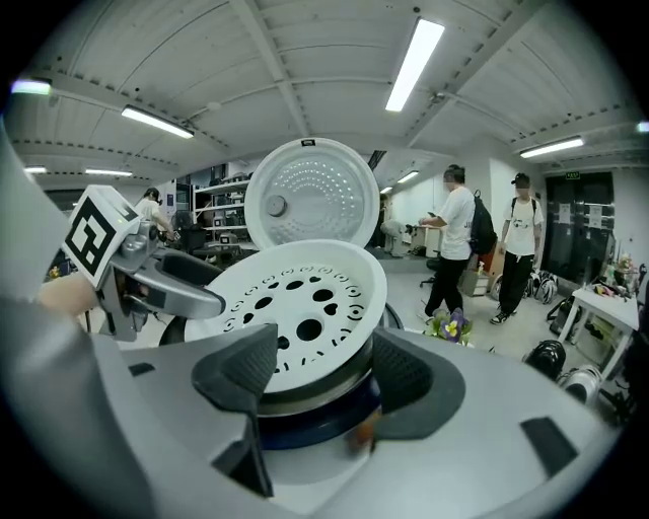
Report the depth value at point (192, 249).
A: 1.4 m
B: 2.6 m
B: 2.6 m
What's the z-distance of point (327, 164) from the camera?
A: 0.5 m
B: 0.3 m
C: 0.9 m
B: 0.3 m
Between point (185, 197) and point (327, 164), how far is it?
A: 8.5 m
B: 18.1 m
A: 8.5 m
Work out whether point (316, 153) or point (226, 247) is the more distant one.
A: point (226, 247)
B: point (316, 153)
A: point (226, 247)
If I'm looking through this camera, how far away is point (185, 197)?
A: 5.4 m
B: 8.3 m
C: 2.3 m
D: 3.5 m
A: 5.4 m
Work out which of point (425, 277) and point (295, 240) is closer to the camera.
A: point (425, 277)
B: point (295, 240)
B: point (295, 240)
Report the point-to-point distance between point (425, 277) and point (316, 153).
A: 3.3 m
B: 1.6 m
A: 3.3 m
